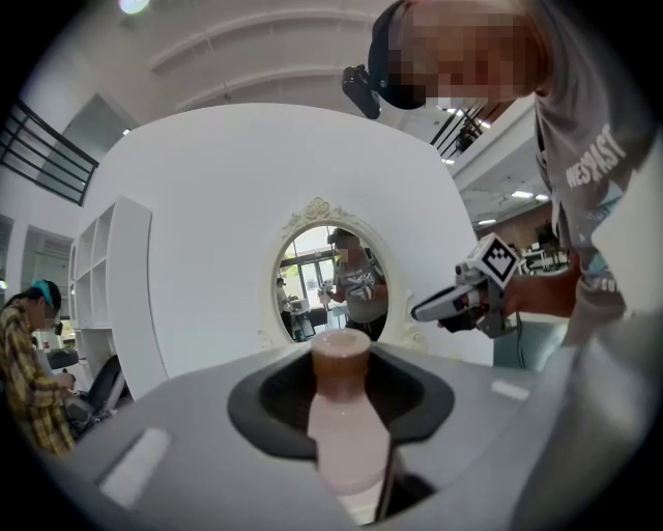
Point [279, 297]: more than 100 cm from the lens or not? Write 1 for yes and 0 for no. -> 0
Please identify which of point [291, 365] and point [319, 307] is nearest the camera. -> point [291, 365]
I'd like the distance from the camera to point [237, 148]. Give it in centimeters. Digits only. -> 64.2
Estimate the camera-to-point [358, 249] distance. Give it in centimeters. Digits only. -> 63.9
